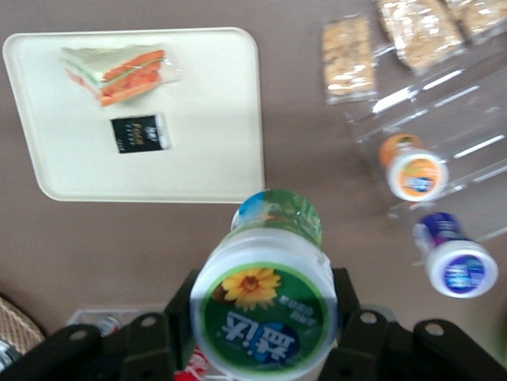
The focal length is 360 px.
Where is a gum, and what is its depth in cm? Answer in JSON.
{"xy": [265, 308], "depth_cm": 12.4}
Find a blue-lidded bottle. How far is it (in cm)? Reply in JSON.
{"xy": [461, 267], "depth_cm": 32.9}
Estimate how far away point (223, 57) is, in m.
0.508
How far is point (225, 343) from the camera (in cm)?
12.6
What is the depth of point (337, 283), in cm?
12.9
